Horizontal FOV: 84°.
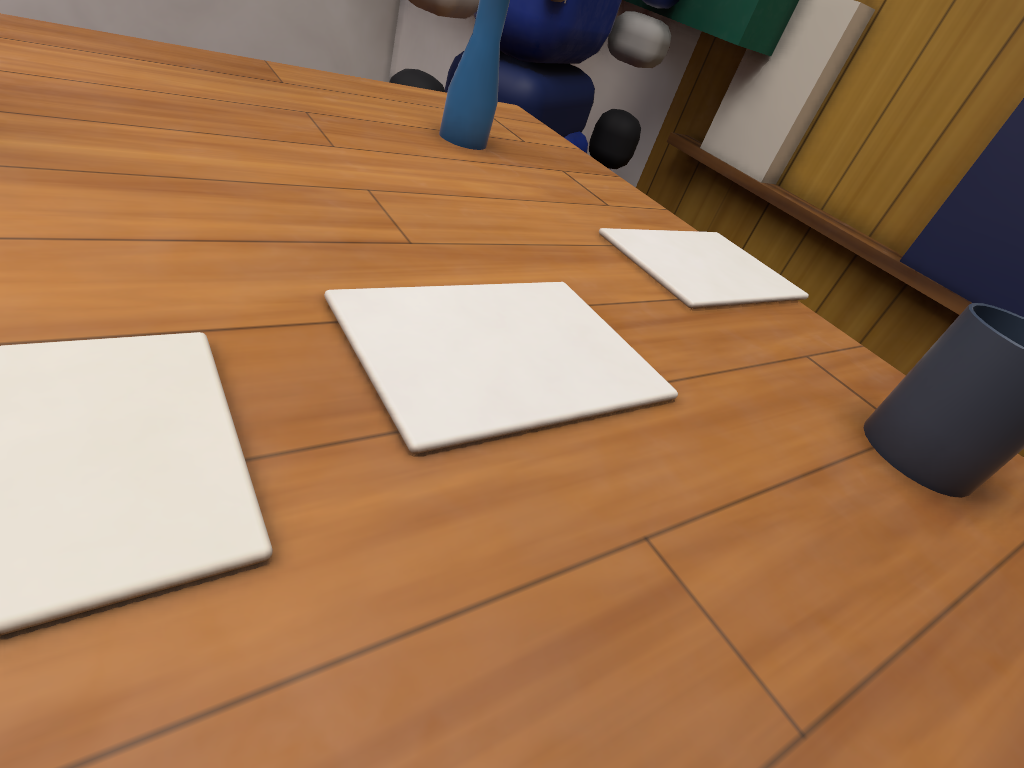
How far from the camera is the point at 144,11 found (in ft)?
7.50

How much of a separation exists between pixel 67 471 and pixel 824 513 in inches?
16.53

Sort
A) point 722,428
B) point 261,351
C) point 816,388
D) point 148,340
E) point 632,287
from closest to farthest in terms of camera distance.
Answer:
point 148,340 → point 261,351 → point 722,428 → point 816,388 → point 632,287

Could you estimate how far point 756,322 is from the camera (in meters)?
0.60

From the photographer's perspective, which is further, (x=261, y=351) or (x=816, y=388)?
(x=816, y=388)

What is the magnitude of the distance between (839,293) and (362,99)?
104.2cm

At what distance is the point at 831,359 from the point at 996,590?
0.26 meters

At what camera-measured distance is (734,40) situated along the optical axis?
1.18 m

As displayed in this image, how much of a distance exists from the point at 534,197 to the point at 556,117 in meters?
0.64

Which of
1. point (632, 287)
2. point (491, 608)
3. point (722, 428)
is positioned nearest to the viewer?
point (491, 608)

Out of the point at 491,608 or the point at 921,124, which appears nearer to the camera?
the point at 491,608

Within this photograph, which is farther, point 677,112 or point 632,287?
point 677,112

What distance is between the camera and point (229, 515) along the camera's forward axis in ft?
0.81

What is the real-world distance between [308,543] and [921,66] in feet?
4.46

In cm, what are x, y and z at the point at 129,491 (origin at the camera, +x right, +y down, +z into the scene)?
(-16.1, 4.5, 24.1)

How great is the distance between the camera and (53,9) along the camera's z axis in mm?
2153

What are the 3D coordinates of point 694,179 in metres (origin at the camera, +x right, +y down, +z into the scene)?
(0.482, -0.540, 1.509)

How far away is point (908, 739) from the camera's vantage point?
265 mm

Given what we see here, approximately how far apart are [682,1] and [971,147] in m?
0.66

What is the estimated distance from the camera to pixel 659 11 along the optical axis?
52.00 inches

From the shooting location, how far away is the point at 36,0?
6.940 ft

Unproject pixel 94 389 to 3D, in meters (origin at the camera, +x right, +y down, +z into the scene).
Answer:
(-0.202, 0.003, 0.277)

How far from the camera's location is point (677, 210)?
156.6 cm
